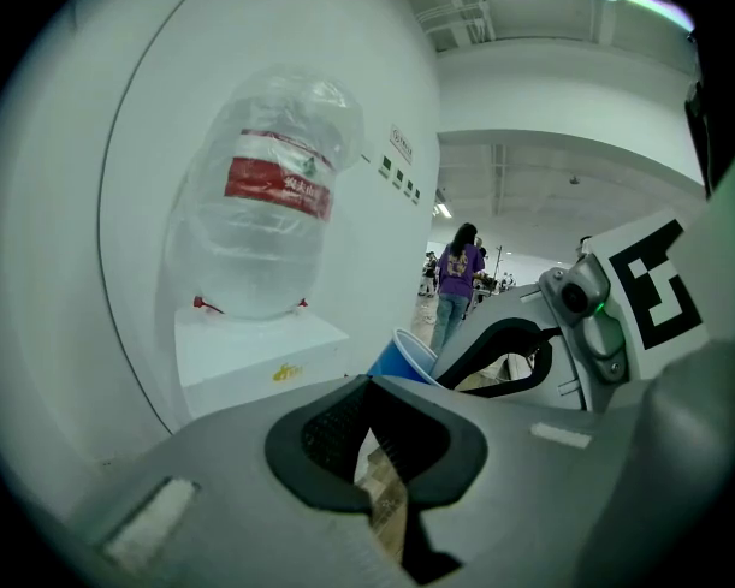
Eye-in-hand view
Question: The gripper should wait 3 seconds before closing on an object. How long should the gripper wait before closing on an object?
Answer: 3 seconds

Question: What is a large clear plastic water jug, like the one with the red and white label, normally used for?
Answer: It is normally used to store and supply drinking water.

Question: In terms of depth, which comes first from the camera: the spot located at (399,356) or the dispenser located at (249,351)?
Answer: the spot located at (399,356)

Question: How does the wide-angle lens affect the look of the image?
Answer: The fisheye lens makes straight lines look curved and leaves the corners dark.

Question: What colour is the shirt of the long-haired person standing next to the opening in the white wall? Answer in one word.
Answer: Purple

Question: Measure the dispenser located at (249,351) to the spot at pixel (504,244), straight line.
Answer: around 236.4 in

